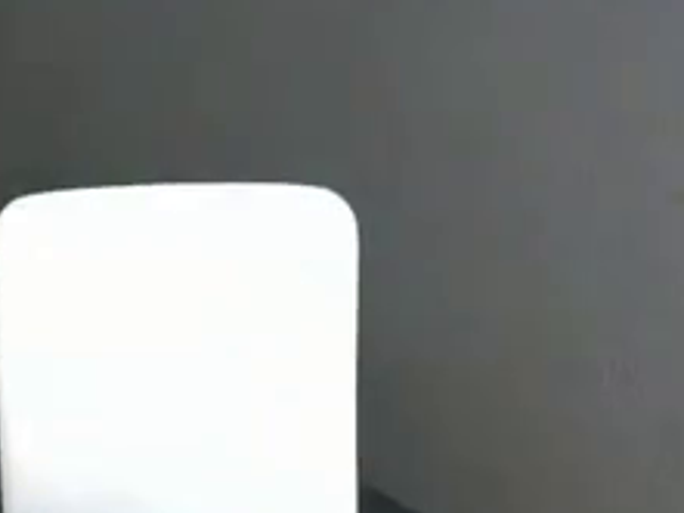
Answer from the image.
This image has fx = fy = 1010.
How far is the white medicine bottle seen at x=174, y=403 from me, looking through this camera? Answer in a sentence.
The camera is 7.8 centimeters from the white medicine bottle seen at x=174, y=403.

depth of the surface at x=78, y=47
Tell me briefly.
11.3 centimeters.

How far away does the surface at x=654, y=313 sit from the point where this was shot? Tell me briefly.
12.9 centimeters or so.

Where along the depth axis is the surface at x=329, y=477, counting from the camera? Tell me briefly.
Maybe 8.4 centimeters.

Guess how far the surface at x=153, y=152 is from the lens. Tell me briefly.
Roughly 11.5 centimeters.

